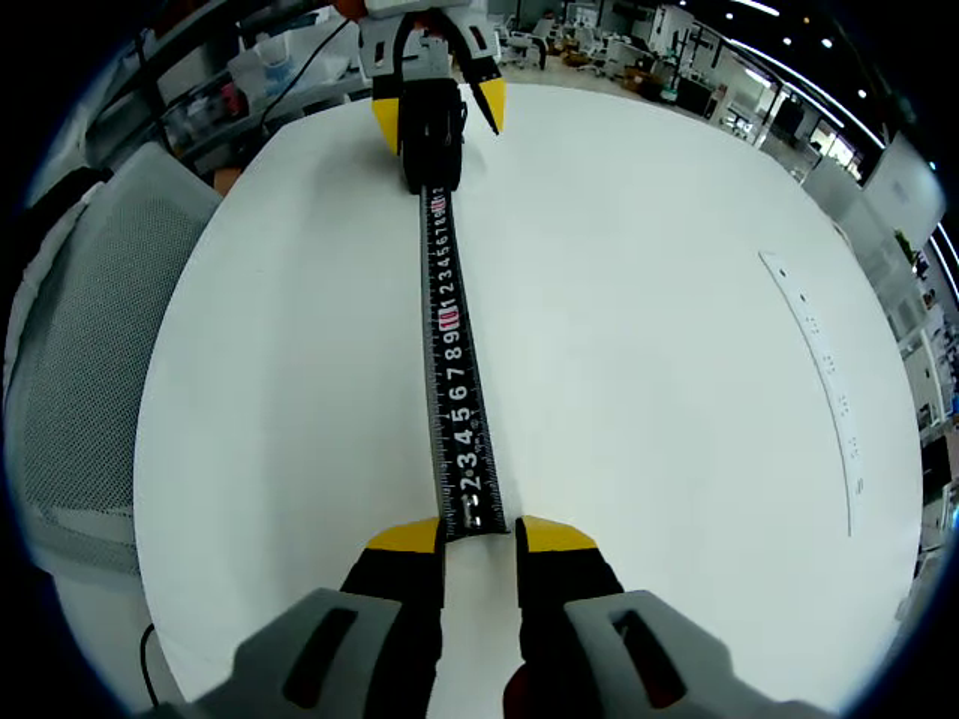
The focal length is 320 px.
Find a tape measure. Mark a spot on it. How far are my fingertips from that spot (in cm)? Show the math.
Where the fingertips would meet: pixel (495, 513), depth ~ 12.5 cm
Tape measure: pixel (465, 468), depth ~ 12.5 cm
Forward = object depth - fingertip depth = 12.5 - 12.5 = 0.0 cm
Right of the fingertips ~ -1.3 cm
Down from the fingertips ~ -2.1 cm
Straight-line distance = sqrt(forward**2 + right**2 + down**2) = sqrt(0.0**2 + (-1.3)**2 + (-2.1)**2) = 2.5 cm
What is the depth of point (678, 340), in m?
0.170
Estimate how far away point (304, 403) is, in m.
0.148
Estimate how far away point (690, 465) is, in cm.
13.9
